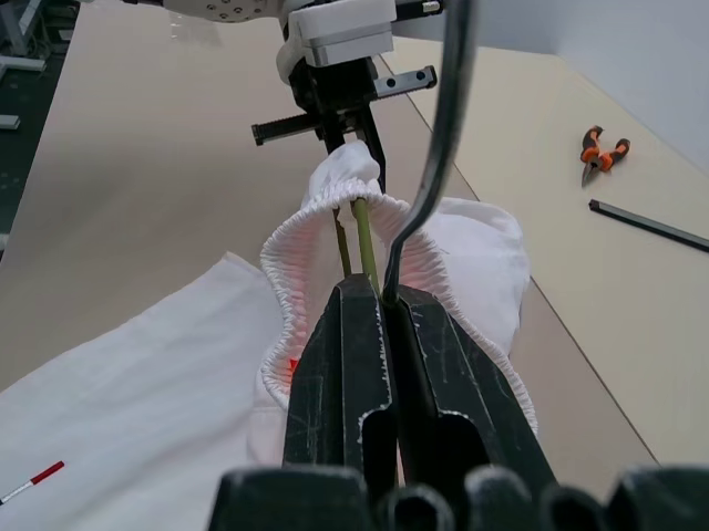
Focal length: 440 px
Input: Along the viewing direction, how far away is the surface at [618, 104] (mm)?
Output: 687 mm.
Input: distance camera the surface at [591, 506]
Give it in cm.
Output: 4.9 cm.
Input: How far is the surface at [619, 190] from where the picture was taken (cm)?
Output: 49.0 cm.
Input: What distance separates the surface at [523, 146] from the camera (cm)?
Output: 52.6 cm.
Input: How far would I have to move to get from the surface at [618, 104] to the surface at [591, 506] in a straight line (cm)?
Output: 80.0 cm.
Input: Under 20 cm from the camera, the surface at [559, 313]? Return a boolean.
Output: False
